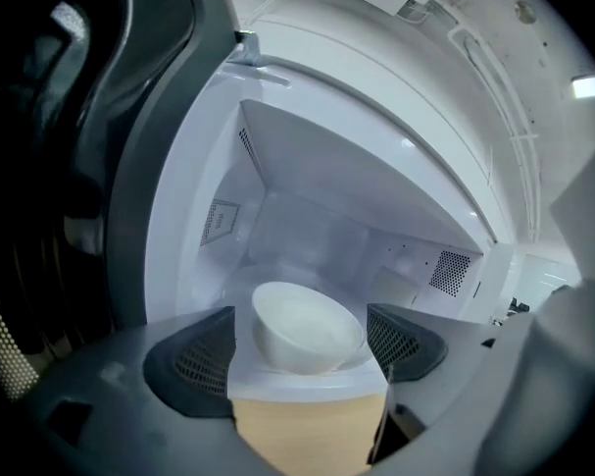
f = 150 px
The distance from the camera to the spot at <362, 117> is 6 cm.
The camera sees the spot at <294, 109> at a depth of 6 cm.
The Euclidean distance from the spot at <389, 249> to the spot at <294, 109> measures 31 cm.
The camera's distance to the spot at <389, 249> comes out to 28 cm.
